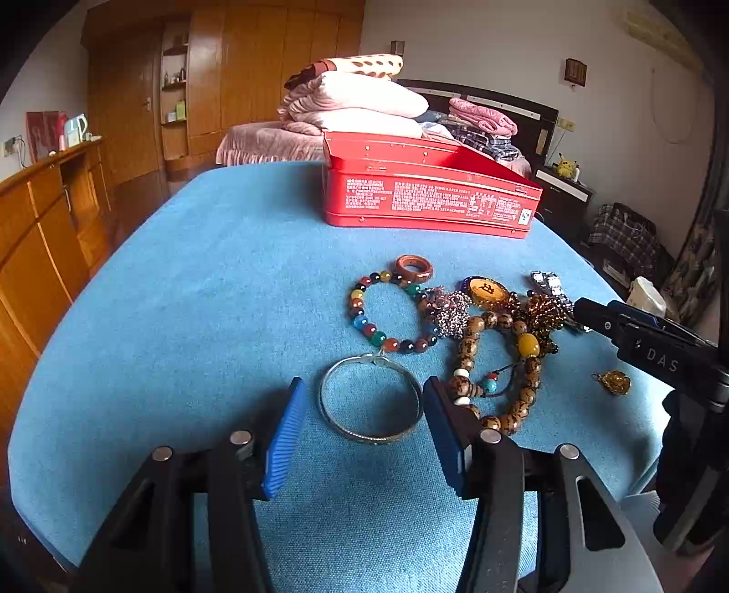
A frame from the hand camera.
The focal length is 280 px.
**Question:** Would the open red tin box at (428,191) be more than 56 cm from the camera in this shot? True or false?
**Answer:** False

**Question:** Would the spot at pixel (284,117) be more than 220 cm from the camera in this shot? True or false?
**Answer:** False

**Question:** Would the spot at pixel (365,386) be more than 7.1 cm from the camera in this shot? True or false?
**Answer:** True

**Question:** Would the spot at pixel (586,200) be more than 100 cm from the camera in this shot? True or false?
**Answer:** True

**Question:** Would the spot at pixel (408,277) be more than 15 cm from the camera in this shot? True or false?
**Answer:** True

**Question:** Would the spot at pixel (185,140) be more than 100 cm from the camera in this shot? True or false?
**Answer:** True

